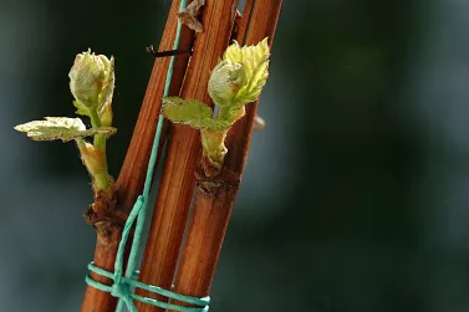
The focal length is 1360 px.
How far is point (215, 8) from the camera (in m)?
0.33
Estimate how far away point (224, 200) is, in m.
0.32
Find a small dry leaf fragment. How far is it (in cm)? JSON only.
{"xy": [193, 14], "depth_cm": 32.6}
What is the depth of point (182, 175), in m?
0.33
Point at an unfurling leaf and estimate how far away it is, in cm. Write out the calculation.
Location: (60, 129)
Edge pixels: (15, 128), (115, 131)
Apparent size = √((115 − 15)² + (131 − 128)²) = 100 px
Actual size ≈ 2.3 cm
Depth = focal length × actual size / apparent size = 1360 × 2.3 / 100 = 31.3 cm
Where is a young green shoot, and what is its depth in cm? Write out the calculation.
Location: (91, 107)
Edge pixels: (88, 50), (96, 195)
Apparent size = √((96 − 88)² + (195 − 50)²) = 145 px
Actual size ≈ 3.4 cm
Depth = focal length × actual size / apparent size = 1360 × 3.4 / 145 = 31.9 cm
